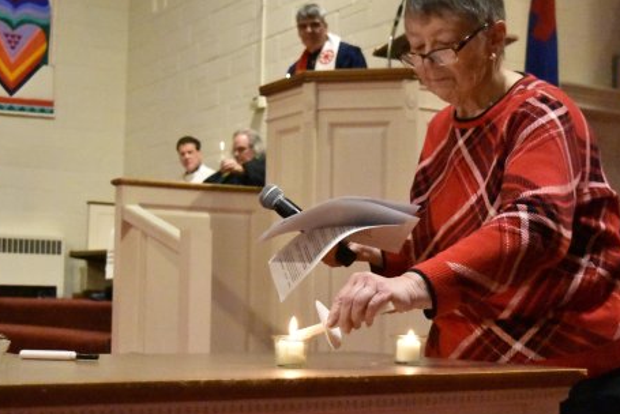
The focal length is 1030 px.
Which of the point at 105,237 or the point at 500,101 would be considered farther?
the point at 105,237

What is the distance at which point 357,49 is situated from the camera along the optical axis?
5.77 metres

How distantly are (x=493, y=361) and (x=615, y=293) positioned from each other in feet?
0.71

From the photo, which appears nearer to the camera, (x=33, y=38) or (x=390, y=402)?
(x=390, y=402)

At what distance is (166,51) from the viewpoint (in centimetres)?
916

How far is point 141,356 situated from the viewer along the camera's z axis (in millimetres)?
1515

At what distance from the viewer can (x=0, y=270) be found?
9.20 metres

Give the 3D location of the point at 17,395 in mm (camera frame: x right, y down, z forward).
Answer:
(-282, 182, 997)

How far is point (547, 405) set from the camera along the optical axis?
4.68 feet

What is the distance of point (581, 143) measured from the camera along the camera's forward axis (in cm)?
159

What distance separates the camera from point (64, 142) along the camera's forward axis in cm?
968

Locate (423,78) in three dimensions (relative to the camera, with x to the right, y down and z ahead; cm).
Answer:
(19, -21, 171)

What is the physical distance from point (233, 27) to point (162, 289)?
3.45m

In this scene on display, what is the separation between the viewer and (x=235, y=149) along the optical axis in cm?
632

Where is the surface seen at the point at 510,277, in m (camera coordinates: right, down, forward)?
(0.29, 0.10, 1.46)

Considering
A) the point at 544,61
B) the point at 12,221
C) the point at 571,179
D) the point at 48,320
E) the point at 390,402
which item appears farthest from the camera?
the point at 12,221

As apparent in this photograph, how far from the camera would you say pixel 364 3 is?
20.9ft

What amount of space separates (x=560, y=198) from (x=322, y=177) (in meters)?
3.01

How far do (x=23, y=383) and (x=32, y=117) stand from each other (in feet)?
29.1

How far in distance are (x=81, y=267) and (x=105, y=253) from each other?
854 millimetres

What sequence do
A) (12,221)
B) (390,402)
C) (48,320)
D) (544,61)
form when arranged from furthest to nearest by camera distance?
1. (12,221)
2. (48,320)
3. (544,61)
4. (390,402)

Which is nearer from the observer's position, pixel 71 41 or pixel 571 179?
pixel 571 179

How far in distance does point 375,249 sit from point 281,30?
5.84 meters
